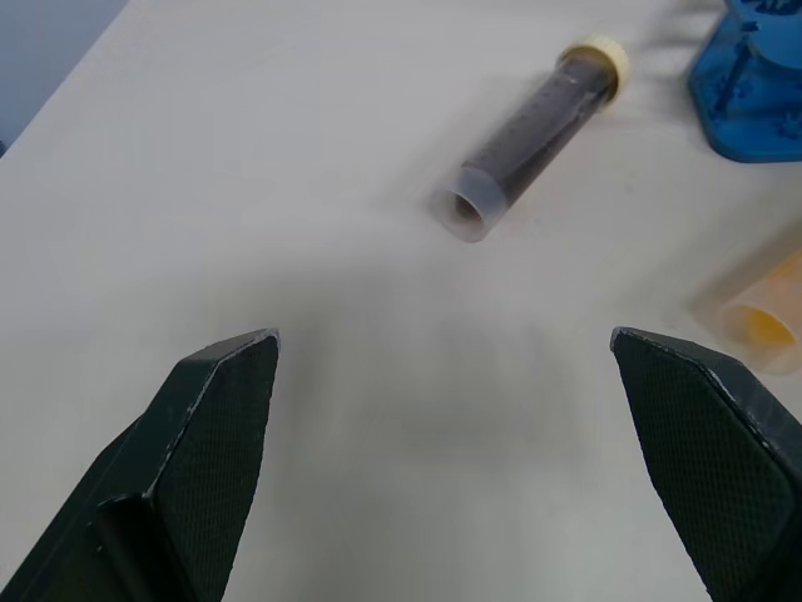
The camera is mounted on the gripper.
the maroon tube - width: 2.4 centimetres.
